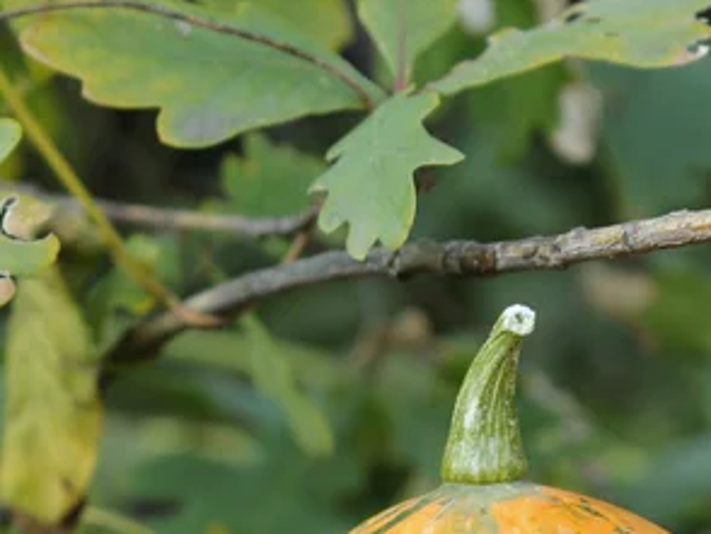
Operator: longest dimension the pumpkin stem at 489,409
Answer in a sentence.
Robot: Measured end to end, the pumpkin stem at 489,409 is approximately 1.5 inches.
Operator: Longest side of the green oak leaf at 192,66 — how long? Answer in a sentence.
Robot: Physically, the green oak leaf at 192,66 is about 3.1 inches in length.
